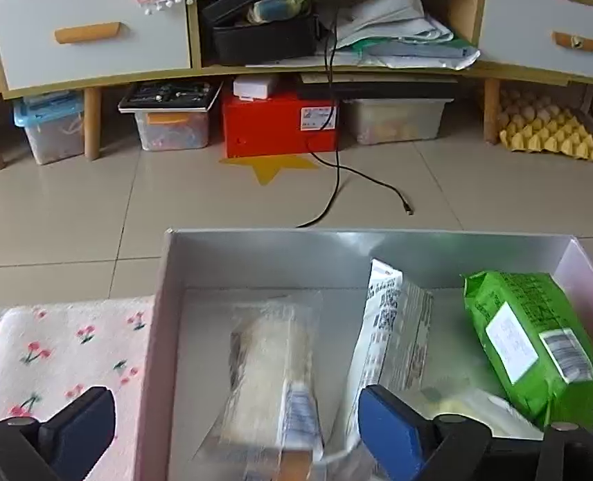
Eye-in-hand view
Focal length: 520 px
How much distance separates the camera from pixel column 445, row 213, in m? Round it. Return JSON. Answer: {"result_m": 0.91}
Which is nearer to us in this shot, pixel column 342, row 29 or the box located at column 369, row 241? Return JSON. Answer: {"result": "box located at column 369, row 241"}
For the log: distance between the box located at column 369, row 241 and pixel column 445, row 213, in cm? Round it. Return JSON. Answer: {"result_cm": 67}
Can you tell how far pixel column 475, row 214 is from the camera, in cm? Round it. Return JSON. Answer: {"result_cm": 92}
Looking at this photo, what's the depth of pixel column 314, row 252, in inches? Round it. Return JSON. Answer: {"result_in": 11}
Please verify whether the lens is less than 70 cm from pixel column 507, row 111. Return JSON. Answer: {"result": false}
